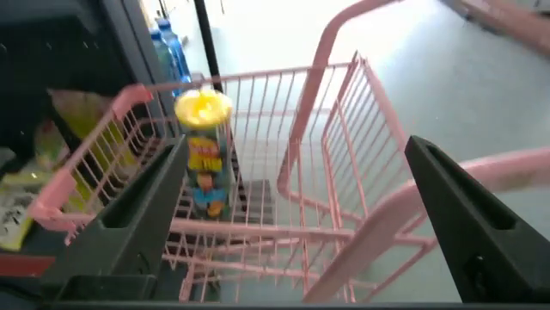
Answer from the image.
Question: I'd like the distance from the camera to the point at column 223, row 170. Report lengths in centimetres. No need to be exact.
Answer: Approximately 35 centimetres.

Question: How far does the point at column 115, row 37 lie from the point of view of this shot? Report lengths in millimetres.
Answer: About 464 millimetres from the camera.

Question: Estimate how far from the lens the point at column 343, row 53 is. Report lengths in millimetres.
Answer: 2283 millimetres, roughly.

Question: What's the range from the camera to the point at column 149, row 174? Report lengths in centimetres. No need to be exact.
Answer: Around 10 centimetres.

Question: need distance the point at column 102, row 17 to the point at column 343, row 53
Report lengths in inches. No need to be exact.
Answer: The distance is about 83 inches.

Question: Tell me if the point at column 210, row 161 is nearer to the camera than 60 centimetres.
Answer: Yes.

